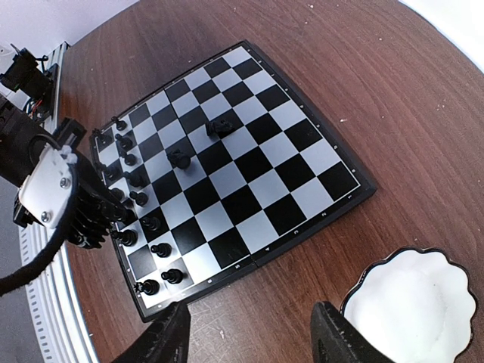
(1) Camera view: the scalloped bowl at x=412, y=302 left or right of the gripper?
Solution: right
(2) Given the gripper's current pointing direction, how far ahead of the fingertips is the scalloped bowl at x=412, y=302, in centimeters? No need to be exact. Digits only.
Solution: 7
